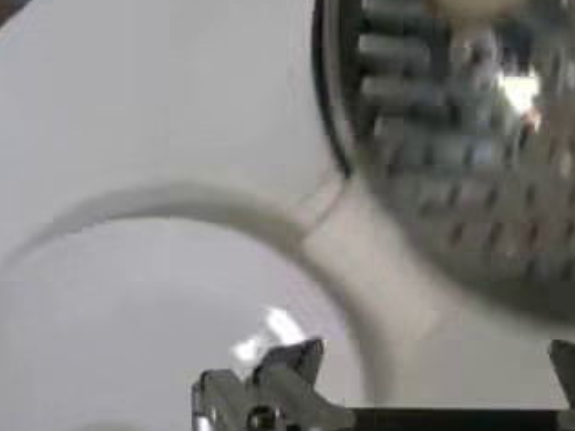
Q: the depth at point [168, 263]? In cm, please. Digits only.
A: 47.2
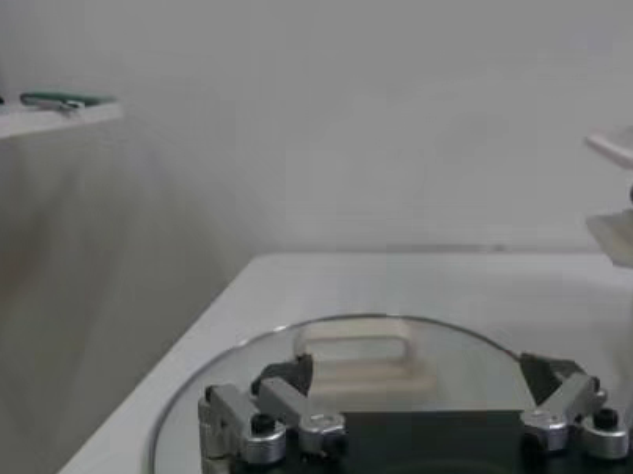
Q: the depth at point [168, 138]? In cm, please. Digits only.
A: 71.2
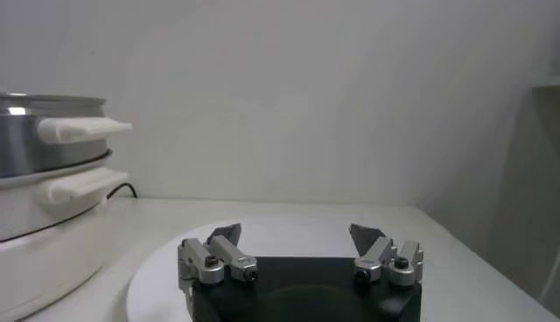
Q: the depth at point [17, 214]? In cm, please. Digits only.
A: 26.5
